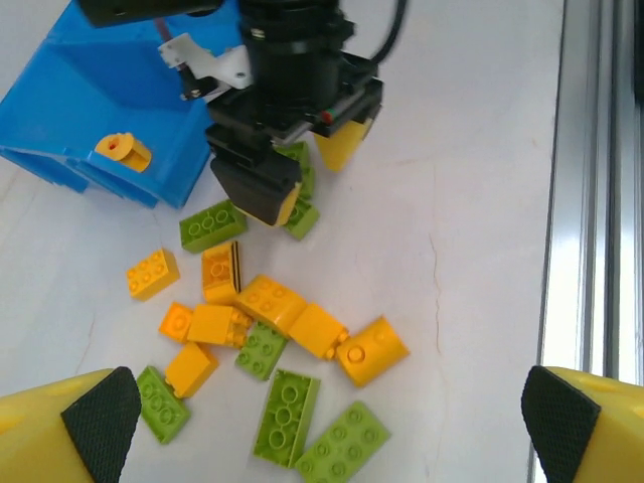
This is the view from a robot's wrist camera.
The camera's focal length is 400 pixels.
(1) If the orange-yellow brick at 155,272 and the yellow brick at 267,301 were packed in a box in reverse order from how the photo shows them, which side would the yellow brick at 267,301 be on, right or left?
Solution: left
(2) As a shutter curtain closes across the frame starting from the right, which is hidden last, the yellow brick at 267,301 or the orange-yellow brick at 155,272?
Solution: the orange-yellow brick
